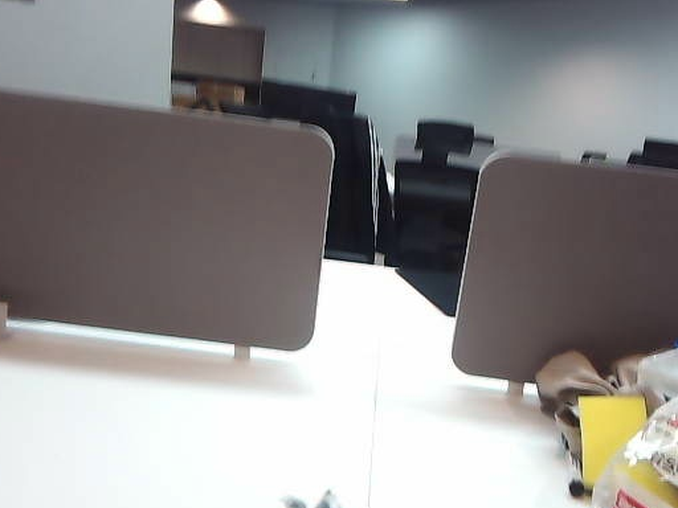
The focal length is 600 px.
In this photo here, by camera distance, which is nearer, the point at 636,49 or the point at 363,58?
the point at 636,49

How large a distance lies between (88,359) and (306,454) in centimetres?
36.3

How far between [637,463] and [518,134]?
18.820 ft

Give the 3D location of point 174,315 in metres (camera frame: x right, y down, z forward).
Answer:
(-0.237, 0.089, 0.878)

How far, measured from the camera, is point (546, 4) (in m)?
5.651

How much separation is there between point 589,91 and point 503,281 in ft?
17.684

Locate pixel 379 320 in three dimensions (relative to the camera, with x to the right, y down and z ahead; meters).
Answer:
(0.077, 0.128, 1.143)

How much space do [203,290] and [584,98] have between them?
552.8 cm

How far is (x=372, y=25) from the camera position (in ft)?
20.655

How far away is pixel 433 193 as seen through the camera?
3.079 m

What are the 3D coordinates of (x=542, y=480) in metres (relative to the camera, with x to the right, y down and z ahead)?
(0.222, 0.248, 0.642)

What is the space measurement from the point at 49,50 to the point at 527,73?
4.613 m

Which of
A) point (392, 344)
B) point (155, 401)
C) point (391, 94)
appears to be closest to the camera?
point (155, 401)

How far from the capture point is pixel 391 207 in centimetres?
315.1

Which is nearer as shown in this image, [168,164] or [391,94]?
[168,164]

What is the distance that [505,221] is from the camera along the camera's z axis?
2.624 ft

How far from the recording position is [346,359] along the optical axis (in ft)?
3.040

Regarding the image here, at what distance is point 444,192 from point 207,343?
90.69 inches

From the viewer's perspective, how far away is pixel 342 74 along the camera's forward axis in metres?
6.502

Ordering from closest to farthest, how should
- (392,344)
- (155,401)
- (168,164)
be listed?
(155,401)
(168,164)
(392,344)

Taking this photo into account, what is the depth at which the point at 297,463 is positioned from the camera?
24.72 inches

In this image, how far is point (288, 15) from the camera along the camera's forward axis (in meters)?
6.483
